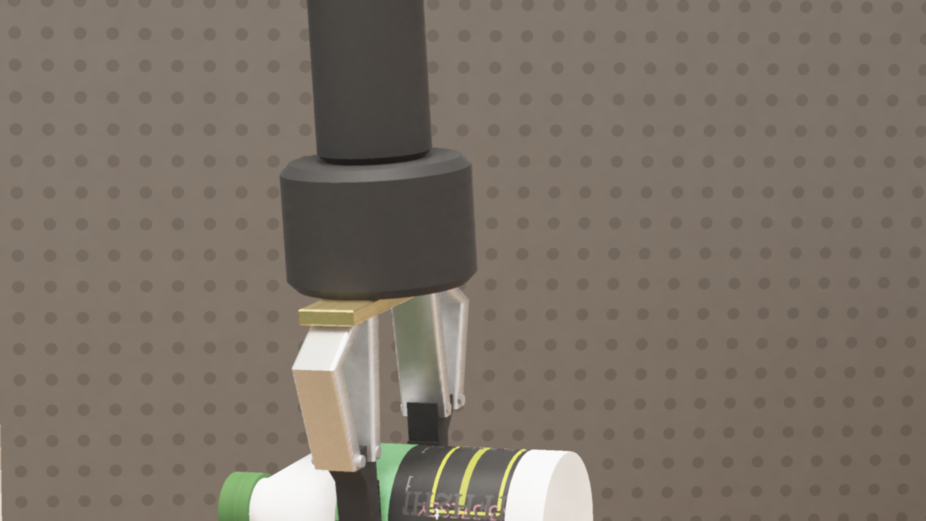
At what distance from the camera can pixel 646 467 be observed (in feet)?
11.90

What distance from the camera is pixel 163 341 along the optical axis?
3.51 meters

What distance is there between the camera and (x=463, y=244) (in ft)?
3.12

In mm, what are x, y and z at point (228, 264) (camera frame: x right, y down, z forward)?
(-327, 6, 3503)

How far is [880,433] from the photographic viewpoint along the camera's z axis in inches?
144.09

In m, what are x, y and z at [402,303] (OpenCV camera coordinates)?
(-0.024, 0.017, 1.002)

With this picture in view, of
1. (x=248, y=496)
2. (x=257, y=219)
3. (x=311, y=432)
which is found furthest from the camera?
(x=257, y=219)

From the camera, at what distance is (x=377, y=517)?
0.95 meters

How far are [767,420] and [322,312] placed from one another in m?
2.76

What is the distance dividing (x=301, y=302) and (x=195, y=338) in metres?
0.16

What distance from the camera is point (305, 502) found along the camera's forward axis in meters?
0.97

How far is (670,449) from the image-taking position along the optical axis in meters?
3.63

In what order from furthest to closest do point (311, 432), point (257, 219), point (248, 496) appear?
point (257, 219) → point (248, 496) → point (311, 432)

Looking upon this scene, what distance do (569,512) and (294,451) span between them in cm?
261.9

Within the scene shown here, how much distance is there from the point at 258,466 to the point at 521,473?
8.654 ft

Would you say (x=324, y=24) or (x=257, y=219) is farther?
(x=257, y=219)

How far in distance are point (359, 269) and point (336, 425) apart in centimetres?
5.9

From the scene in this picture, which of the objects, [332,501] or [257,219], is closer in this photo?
[332,501]

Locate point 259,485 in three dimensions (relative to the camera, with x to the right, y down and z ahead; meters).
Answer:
(-0.082, 0.090, 1.004)

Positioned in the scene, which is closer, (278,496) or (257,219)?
(278,496)

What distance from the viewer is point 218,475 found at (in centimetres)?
355.5

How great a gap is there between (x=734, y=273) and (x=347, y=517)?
105.33 inches

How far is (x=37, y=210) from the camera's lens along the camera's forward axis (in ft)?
11.34
